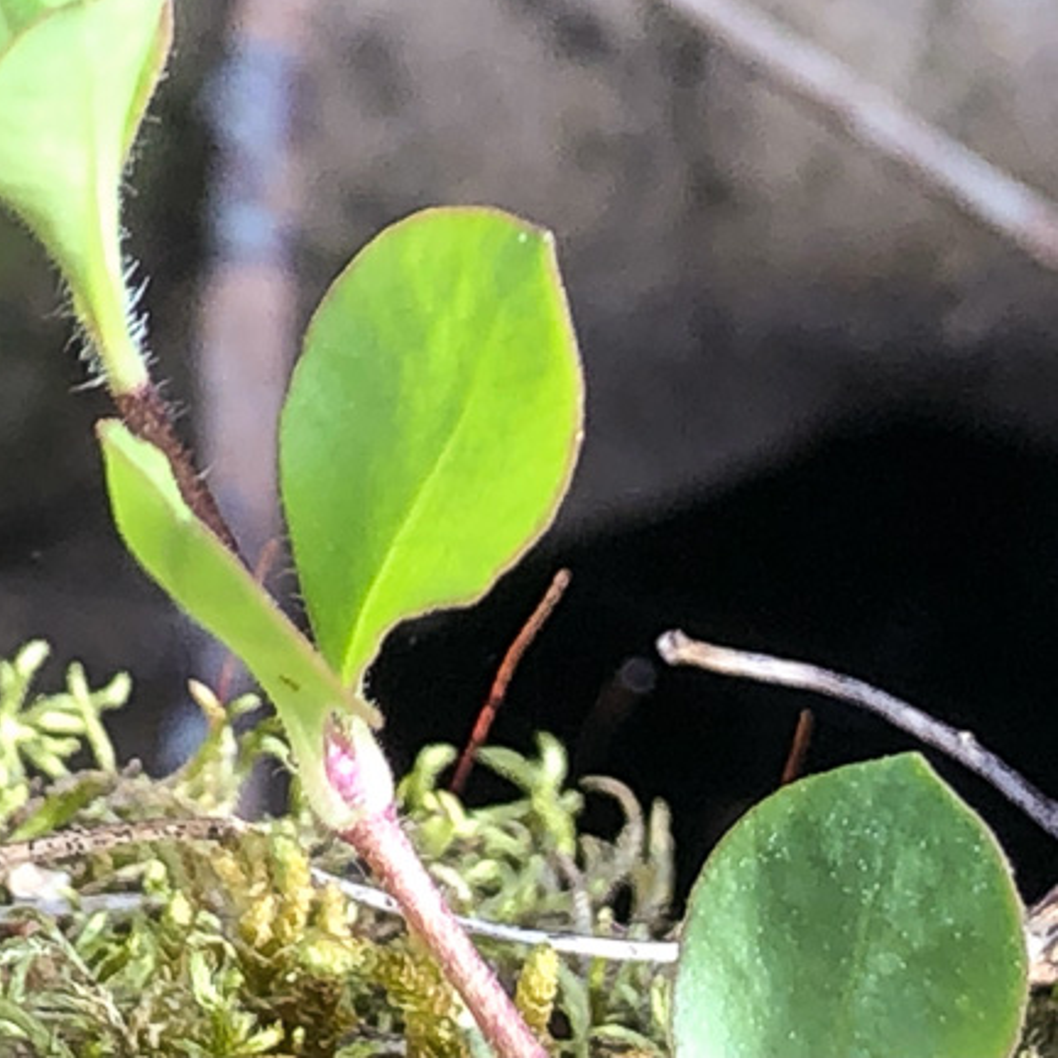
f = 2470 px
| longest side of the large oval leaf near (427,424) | 1.5 centimeters. |
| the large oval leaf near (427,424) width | 0.9 centimeters. |
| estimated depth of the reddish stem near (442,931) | 8.2 centimeters. |
